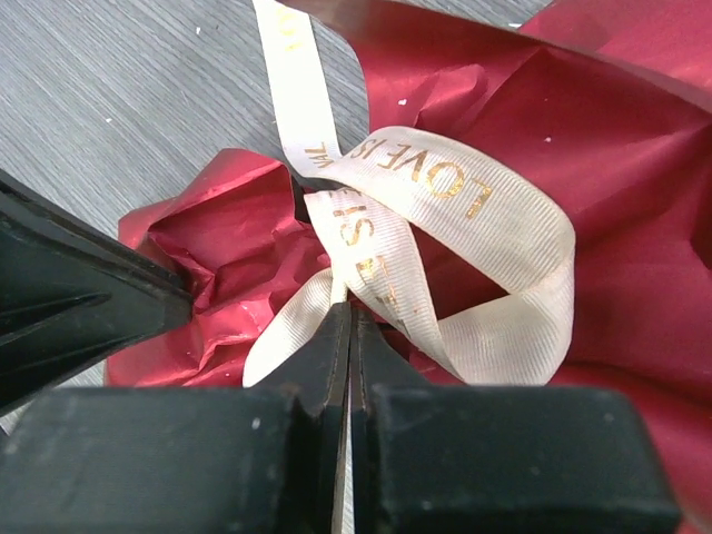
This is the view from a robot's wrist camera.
- Tell me if pixel (x=659, y=203) is beyond 200 mm from the camera. Write 1 for yes and 0 for no.
- 0
- Tell me if pixel (x=539, y=98) is beyond 91 mm from the camera. Write 1 for yes and 0 for no.
- 1
- Tell me if pixel (x=376, y=172) is beyond 54 mm from the camera. Write 1 for yes and 0 for no.
- 1
- Tell me if pixel (x=693, y=373) is beyond 90 mm from the camera. Write 1 for yes and 0 for no.
- 1
- Tell me if pixel (x=432, y=129) is beyond 370 mm from the camera. Write 1 for yes and 0 for no.
- 0
- Tell me if pixel (x=422, y=81) is beyond 75 mm from the camera. Write 1 for yes and 0 for no.
- 1
- Pixel (x=522, y=76) — depth? Reply in plain English.
- 138 mm.
- Any idea how far pixel (x=422, y=81) is from pixel (x=693, y=373)? Reply in plain English.
- About 131 mm.
